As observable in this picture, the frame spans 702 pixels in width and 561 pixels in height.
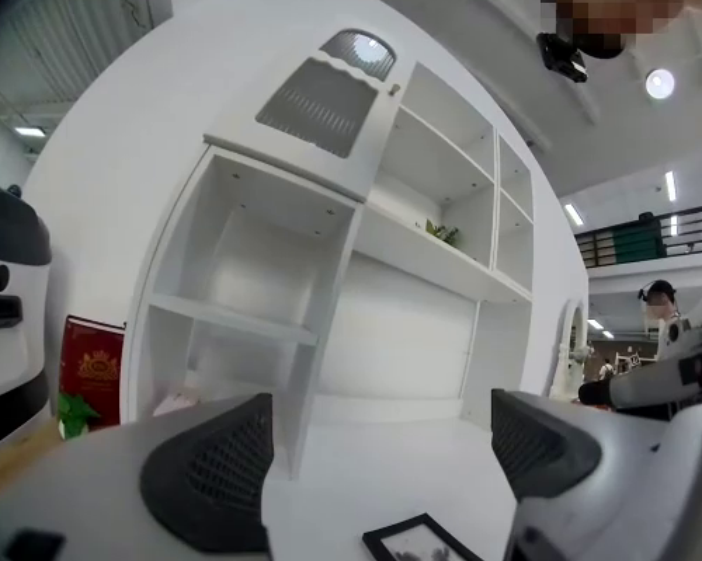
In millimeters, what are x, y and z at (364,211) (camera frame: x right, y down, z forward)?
(23, -132, 394)

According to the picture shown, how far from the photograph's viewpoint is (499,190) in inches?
21.97

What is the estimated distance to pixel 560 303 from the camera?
111.6 cm

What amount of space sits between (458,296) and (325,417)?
665 mm

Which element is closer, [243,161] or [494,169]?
[243,161]

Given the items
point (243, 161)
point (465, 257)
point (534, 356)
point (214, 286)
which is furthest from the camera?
point (534, 356)

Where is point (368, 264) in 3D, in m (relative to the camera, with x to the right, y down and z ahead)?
(0.056, -0.053, 0.683)

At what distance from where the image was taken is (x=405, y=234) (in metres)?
0.442

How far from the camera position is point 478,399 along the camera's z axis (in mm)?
664

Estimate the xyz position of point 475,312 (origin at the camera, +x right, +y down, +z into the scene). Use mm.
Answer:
(541, 136, 820)

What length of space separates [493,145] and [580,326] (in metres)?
1.743

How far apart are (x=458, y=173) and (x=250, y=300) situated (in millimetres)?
719

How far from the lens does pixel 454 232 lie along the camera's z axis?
2.122 feet

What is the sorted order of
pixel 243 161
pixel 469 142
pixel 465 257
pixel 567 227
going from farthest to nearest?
pixel 567 227 > pixel 469 142 > pixel 465 257 > pixel 243 161

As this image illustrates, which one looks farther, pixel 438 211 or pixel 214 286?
pixel 438 211

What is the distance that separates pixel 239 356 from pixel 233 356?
0.051ft

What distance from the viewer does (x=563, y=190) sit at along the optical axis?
10.315ft

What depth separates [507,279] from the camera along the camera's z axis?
0.530m

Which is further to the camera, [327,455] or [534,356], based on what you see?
[534,356]

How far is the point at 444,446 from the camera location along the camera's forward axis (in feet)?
1.493

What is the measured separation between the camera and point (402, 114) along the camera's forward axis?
0.458 meters

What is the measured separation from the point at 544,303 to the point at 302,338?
145.3cm

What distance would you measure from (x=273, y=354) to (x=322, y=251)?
31.7 cm
